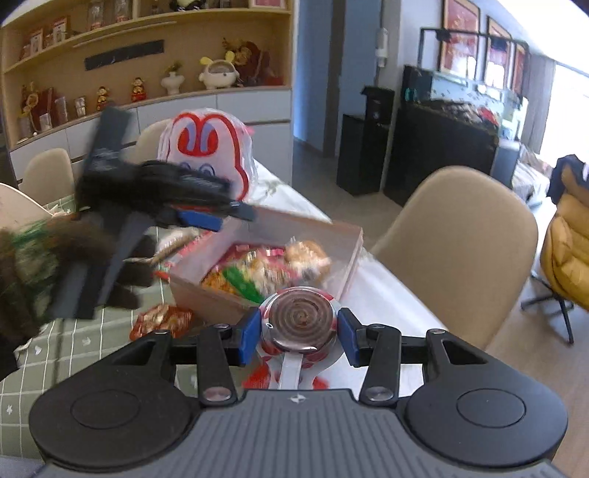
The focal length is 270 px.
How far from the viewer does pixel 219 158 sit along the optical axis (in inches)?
18.84

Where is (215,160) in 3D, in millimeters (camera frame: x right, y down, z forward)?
(-154, -167, 479)

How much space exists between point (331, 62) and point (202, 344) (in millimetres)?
3368

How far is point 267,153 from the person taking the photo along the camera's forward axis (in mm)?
1511

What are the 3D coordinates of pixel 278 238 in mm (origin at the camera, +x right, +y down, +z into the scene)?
(-31, -17, 442)

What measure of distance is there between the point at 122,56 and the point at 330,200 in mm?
1976

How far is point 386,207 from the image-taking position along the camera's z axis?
2326 mm

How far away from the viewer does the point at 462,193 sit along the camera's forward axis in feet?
1.888

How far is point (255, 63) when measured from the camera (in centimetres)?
137.3

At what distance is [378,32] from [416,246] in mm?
2178

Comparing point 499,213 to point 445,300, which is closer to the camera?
point 499,213

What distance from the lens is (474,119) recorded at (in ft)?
4.808

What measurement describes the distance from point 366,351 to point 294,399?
0.142 ft

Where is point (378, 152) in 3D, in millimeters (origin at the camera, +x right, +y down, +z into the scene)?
(718, -866, 2254)

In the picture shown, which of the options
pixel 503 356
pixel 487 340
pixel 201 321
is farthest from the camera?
pixel 503 356

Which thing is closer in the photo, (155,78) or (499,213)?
(499,213)

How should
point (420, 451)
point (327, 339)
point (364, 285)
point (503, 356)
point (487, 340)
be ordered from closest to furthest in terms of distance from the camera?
point (420, 451)
point (327, 339)
point (364, 285)
point (487, 340)
point (503, 356)

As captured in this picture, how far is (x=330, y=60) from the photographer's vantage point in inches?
102.27

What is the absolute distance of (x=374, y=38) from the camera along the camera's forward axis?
1.988 m

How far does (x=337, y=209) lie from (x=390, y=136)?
81.7 cm

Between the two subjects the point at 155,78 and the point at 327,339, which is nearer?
the point at 327,339

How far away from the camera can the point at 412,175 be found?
2121 millimetres

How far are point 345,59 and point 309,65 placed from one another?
485 millimetres
